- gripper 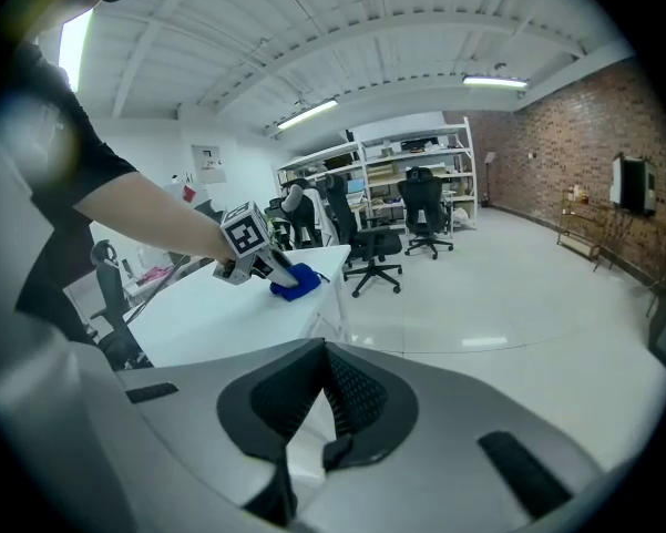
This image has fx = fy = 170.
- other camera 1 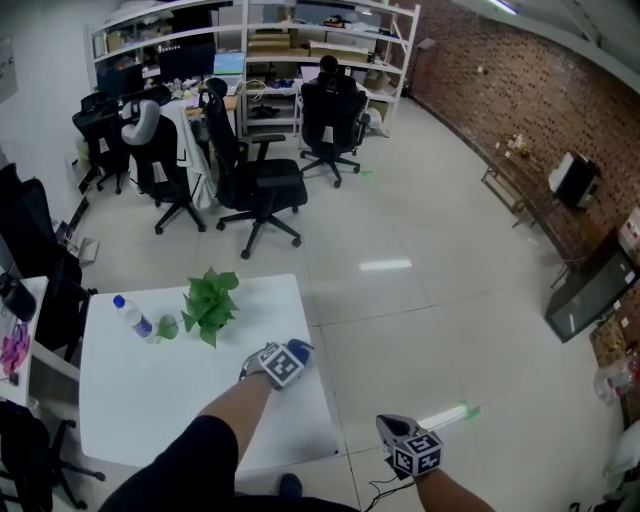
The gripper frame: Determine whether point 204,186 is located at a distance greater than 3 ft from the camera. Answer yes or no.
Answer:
yes
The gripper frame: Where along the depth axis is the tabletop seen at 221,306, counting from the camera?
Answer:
1.2 ft
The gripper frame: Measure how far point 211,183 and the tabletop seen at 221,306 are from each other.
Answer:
8.0 ft
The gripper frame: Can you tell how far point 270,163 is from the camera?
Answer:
10.6 ft
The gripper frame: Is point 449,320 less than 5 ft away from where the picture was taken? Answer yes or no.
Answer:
yes
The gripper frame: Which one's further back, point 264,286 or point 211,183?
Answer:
point 211,183
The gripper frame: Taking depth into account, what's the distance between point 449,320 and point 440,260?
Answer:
3.3 ft
